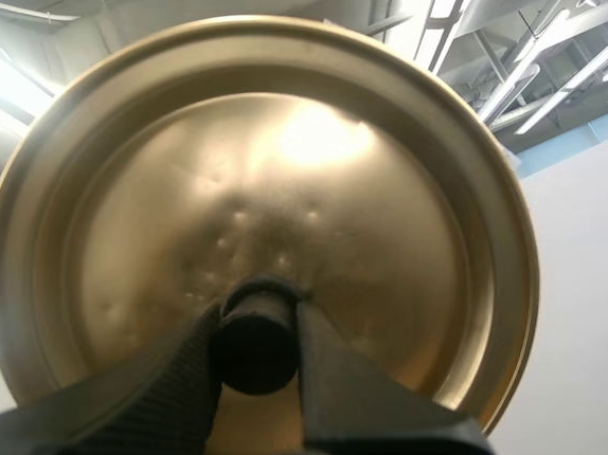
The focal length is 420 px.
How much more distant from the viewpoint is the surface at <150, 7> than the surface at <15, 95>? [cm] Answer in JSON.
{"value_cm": 38}
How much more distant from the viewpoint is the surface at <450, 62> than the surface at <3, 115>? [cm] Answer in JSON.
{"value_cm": 202}
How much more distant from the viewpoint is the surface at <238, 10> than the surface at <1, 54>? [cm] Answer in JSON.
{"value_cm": 36}
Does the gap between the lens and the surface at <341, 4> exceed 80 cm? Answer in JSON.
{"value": true}
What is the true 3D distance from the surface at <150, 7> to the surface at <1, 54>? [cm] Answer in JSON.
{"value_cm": 68}
